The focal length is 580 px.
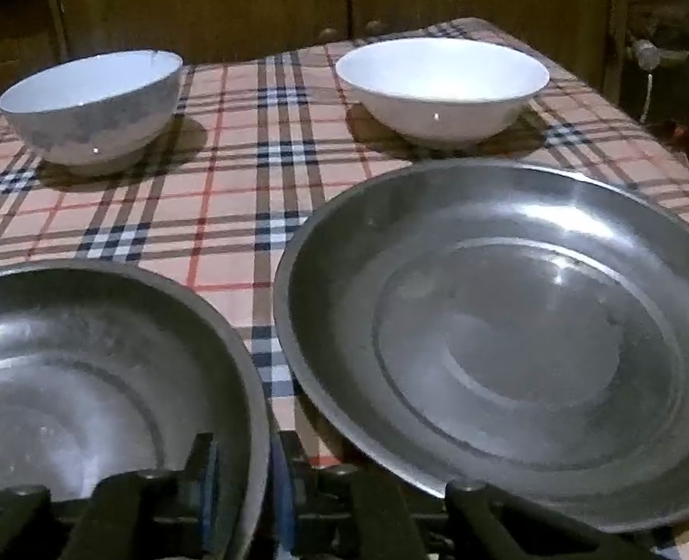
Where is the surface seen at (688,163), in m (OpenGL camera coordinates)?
(0.677, 0.227, -0.972)

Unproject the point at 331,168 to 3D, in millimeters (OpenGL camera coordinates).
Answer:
(-7, 69, -359)

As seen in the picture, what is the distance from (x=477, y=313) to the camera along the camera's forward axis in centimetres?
24.3

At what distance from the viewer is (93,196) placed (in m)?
0.338

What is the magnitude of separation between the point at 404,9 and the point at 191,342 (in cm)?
61.4

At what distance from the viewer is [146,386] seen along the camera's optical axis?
185 mm

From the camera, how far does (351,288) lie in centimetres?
24.2

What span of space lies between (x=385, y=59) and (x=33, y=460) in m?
0.366

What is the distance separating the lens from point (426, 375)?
215 mm

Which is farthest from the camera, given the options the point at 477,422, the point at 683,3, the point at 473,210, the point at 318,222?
the point at 683,3

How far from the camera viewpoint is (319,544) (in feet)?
0.303

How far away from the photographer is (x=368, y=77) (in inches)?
15.75

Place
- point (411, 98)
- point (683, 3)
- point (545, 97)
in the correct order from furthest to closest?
point (683, 3), point (545, 97), point (411, 98)

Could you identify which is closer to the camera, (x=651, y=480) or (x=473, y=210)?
(x=651, y=480)

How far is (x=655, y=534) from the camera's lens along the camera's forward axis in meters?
0.157

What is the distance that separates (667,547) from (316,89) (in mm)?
415

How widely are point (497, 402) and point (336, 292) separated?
0.078 m

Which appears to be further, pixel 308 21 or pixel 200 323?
pixel 308 21

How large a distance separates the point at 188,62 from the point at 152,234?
0.463m

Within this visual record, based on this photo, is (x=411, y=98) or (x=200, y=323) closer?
(x=200, y=323)

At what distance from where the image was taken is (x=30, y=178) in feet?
1.193

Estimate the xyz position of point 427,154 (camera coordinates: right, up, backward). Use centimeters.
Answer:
(5.6, 8.1, -37.4)

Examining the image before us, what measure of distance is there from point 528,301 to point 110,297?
174 millimetres
